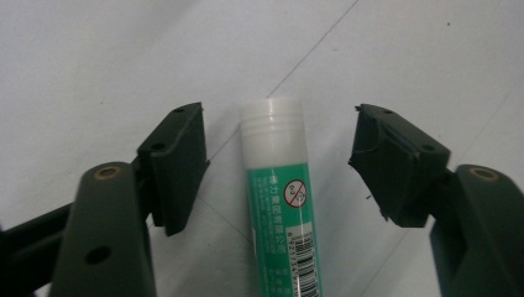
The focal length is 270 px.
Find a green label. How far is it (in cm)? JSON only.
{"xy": [281, 206], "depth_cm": 9.6}
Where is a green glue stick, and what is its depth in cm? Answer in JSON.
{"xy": [272, 119], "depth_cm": 9.9}
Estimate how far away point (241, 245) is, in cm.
11.8
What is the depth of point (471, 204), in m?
0.060
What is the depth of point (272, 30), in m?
0.126
